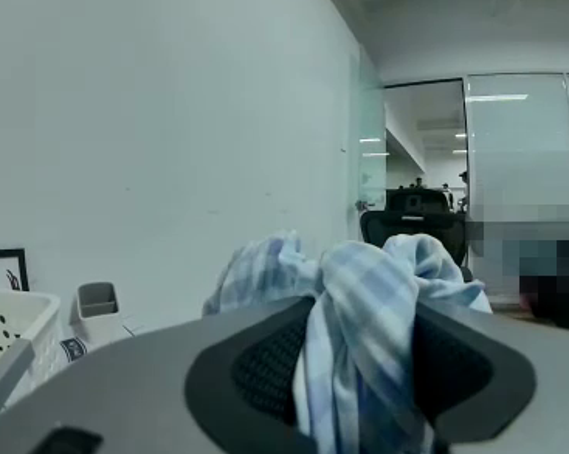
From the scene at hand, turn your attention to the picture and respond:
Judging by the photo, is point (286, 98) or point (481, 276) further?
point (481, 276)

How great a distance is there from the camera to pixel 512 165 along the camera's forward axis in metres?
1.424

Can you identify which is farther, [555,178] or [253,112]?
[555,178]

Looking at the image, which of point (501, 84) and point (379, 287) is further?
point (501, 84)

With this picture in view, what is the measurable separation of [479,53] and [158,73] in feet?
8.860

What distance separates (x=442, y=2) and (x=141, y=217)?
3.219 metres

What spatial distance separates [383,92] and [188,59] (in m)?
2.162

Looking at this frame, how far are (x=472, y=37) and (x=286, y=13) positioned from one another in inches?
82.28

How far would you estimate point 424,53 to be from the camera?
1.709 m

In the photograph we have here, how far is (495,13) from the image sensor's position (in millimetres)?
1118

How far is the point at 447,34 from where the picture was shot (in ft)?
4.945

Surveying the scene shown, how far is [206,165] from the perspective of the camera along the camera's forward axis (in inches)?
31.32

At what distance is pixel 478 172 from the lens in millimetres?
1647

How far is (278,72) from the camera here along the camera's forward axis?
972 millimetres

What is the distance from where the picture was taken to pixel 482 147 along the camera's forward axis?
1.580 m

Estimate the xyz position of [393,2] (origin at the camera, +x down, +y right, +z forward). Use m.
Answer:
(-2.605, 1.078, 1.743)

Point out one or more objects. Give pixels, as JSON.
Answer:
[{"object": "cloth", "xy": [355, 368]}]

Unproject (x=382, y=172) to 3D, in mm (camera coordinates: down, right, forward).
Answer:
(-536, 961, 2147)
